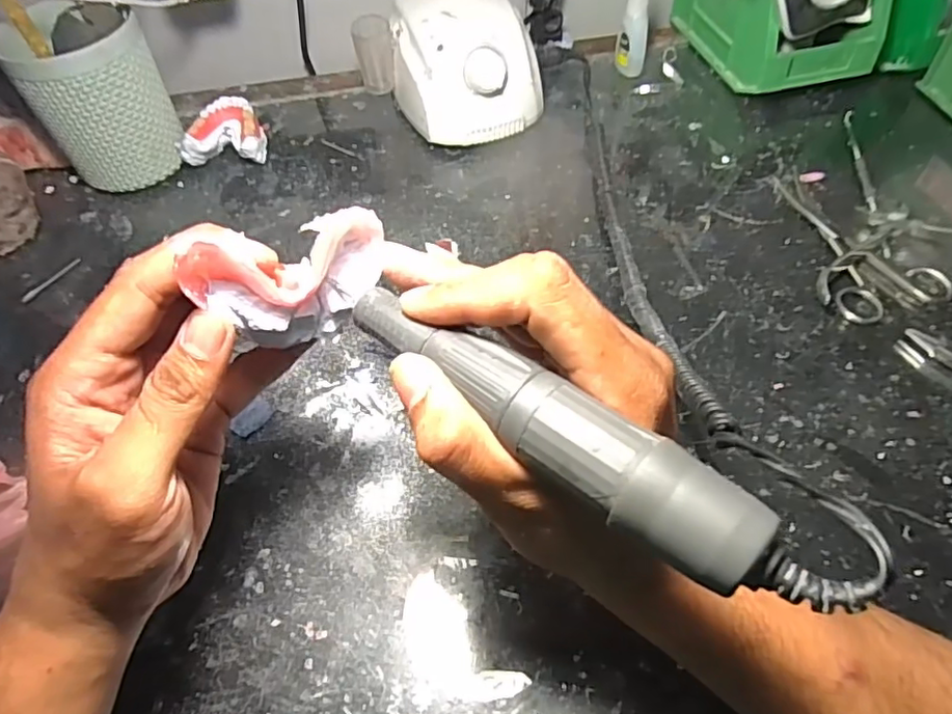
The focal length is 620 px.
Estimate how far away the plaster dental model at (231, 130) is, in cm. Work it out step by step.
Opposite edges: (180, 143), (267, 143)
Real size ≈ 7.2 cm
Apparent size = 267 - 180 = 87 px
Depth = focal length · real size / apparent size = 620 · 7.2 / 87 = 51.3 cm
